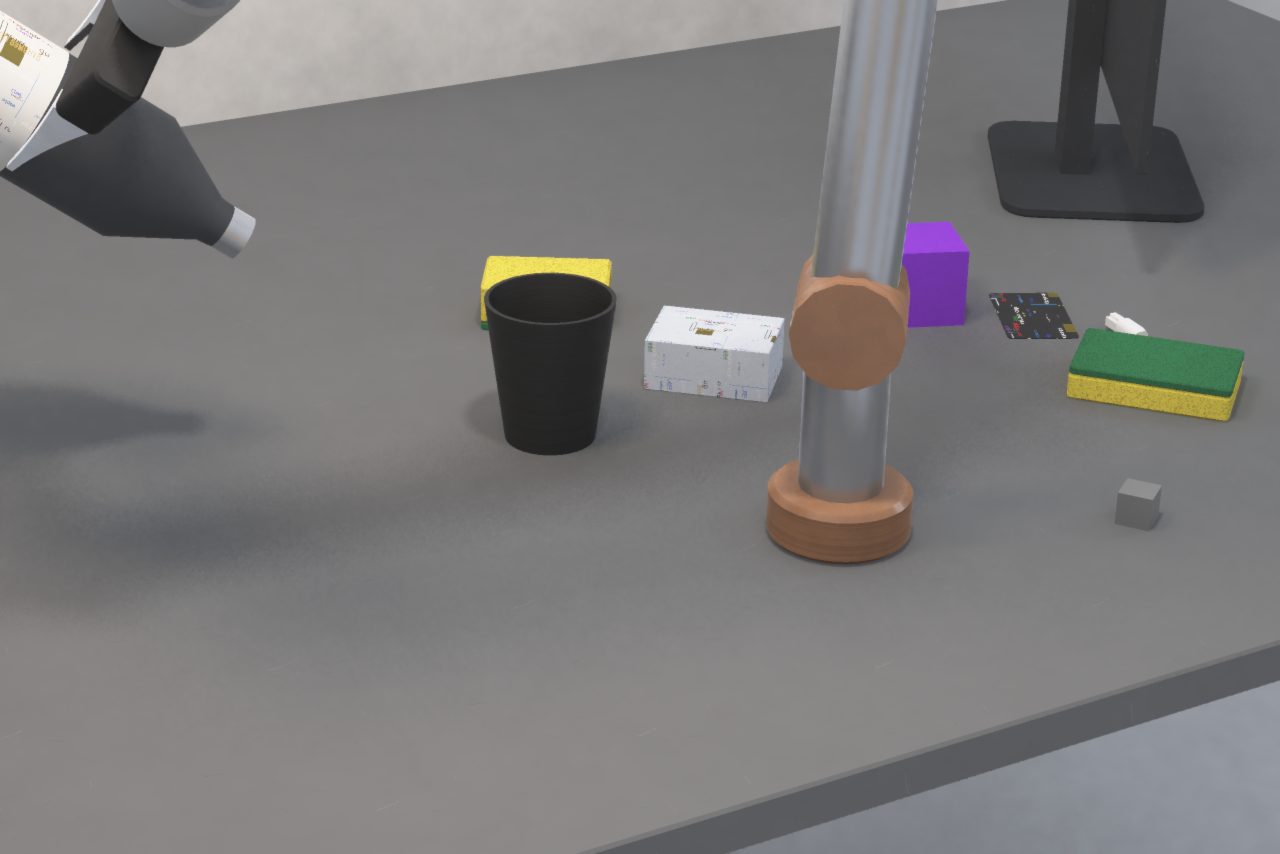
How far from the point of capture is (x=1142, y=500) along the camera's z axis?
5.416ft

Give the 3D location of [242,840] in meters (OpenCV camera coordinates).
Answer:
(-0.206, 0.214, 1.336)

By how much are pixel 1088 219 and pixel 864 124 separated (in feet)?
2.276

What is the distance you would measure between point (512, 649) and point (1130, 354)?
1.871 ft

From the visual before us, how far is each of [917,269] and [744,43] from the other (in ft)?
2.312

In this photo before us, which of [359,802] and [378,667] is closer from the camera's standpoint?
[359,802]

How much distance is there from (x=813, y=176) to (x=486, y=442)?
1.921ft

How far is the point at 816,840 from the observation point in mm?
2601

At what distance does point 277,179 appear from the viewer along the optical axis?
2203 mm

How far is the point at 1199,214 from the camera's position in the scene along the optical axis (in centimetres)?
215.2

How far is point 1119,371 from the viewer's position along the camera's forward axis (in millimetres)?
1818

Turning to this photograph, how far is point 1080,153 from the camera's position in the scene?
221.1cm

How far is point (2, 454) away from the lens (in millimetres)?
1728

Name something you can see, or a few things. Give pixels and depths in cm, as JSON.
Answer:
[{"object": "sponge", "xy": [1156, 374], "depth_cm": 181.5}, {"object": "box", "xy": [714, 353], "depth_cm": 181.3}]

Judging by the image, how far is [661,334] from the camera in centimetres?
182.8

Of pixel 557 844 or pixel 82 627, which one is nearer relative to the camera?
pixel 557 844

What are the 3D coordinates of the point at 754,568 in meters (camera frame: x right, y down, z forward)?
(0.071, 0.088, 1.605)

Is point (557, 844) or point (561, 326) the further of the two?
point (561, 326)
